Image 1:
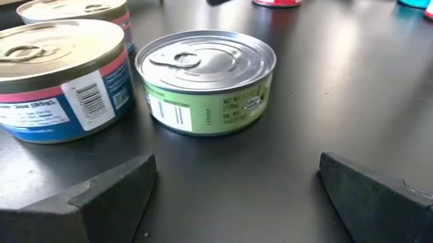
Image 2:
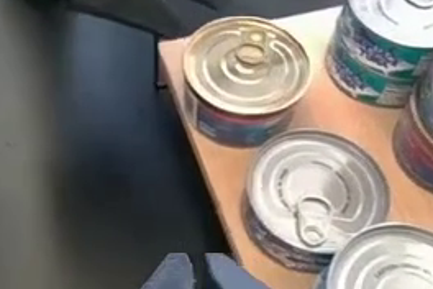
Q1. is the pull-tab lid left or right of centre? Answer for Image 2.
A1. Right

